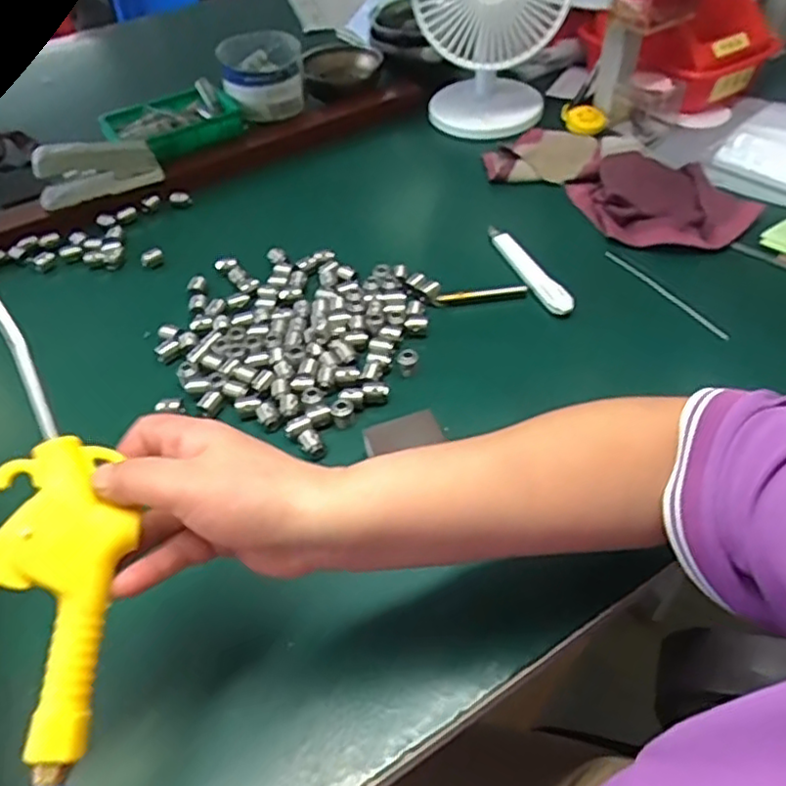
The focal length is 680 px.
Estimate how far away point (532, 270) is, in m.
0.617
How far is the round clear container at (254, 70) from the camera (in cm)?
84.5
